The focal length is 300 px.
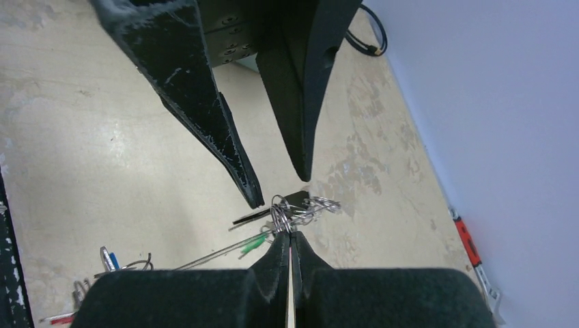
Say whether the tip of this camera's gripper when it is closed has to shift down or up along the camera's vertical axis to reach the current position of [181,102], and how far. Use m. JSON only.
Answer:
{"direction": "up", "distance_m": 0.048}

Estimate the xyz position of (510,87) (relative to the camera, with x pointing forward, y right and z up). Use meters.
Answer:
(0.548, 0.402, 0.151)

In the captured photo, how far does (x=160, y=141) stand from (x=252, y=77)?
0.634 ft

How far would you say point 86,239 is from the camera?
335 mm

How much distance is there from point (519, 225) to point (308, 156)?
2.053 feet

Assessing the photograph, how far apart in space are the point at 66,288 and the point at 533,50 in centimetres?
76.5

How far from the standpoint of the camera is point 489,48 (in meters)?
0.562

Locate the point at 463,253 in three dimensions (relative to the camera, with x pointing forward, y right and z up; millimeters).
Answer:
(640, 367, -185)

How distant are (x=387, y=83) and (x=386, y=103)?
0.194 ft

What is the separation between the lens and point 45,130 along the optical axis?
346 millimetres

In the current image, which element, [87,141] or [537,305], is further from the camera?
[537,305]

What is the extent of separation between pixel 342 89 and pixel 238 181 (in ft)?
1.652

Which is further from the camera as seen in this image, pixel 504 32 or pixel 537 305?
pixel 537 305

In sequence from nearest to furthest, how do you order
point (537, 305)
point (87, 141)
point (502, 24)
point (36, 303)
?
point (36, 303)
point (87, 141)
point (502, 24)
point (537, 305)

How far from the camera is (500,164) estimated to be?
0.588 metres

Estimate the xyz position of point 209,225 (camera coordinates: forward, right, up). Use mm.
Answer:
(404, -116, -79)

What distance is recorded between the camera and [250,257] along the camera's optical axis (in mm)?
418

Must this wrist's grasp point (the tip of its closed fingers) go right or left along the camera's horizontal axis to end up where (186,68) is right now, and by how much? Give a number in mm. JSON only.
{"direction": "left", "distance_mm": 31}

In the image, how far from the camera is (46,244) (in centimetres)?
31.7

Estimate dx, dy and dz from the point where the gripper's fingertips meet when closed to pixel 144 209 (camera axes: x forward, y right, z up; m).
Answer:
(0.224, -0.188, -0.026)

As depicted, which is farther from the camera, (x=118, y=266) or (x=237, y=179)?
(x=118, y=266)

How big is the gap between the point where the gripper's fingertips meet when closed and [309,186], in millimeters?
352

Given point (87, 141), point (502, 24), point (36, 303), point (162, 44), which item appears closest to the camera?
point (162, 44)

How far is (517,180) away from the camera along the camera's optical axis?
57.0 cm

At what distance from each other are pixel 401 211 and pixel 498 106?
27.7cm

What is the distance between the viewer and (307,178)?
16.9cm

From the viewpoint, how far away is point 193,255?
0.384 metres
